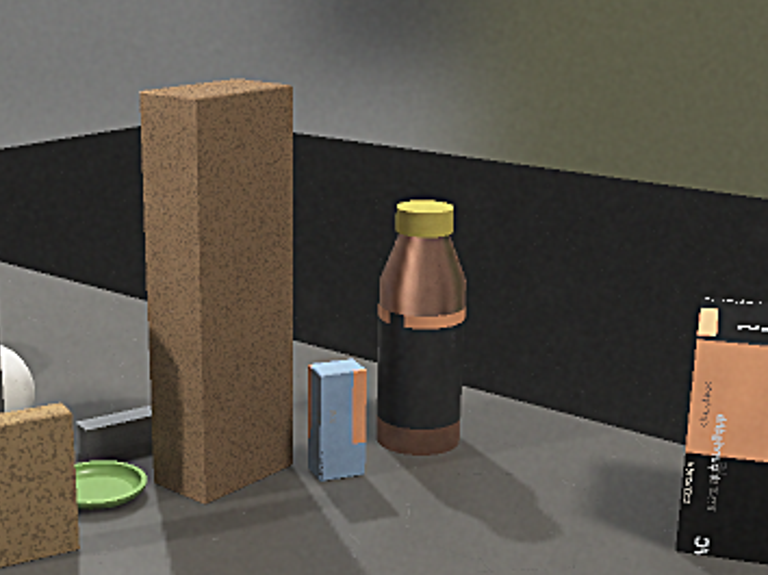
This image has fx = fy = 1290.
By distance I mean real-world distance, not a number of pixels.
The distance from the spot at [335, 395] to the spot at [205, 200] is 4.9 inches.
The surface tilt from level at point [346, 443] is 90°.
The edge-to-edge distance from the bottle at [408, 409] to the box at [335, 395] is 1.1 inches.
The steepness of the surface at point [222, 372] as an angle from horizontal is 90°.
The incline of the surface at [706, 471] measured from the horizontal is 90°.
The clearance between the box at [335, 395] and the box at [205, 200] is 0.4 inches.
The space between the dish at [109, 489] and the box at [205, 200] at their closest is 0.2 inches.
